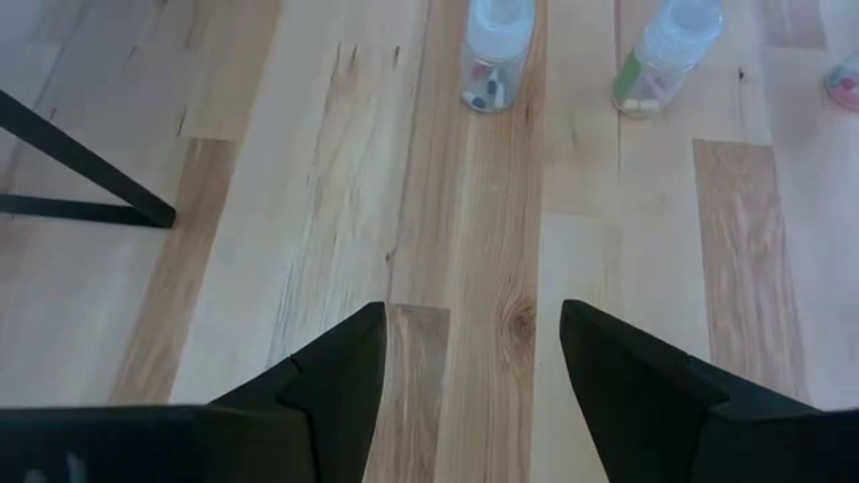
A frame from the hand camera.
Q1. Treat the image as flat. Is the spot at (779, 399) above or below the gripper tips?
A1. below

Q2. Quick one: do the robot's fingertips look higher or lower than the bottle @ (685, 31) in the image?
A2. lower

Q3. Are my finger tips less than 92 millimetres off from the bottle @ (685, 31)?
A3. no

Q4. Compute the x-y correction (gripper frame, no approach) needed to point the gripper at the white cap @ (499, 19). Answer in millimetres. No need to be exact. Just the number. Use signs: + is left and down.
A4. -21, -87

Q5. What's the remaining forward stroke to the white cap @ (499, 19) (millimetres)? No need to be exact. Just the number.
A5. 137

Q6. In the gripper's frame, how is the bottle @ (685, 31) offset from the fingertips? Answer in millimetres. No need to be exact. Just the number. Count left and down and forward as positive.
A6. -110, -82, 133

